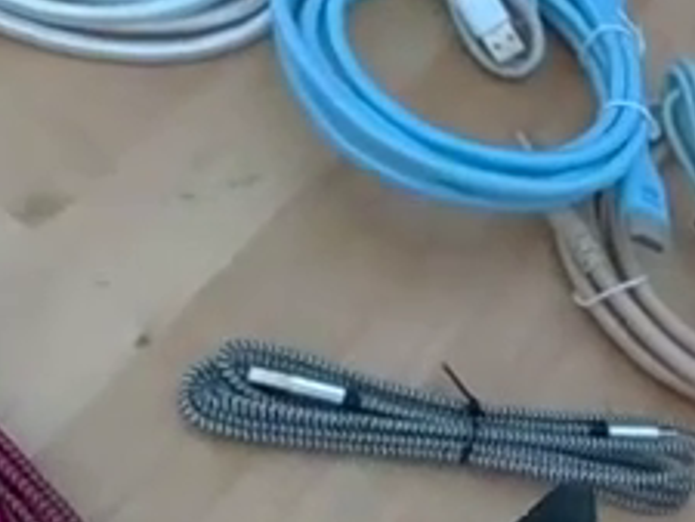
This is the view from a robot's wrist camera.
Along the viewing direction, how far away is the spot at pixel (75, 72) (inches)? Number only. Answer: 13.9
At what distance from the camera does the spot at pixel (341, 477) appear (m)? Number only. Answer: 0.312
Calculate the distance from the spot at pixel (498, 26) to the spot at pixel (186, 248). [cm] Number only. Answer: 14.0
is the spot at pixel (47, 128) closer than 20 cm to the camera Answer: No
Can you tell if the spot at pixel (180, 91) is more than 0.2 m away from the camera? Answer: Yes
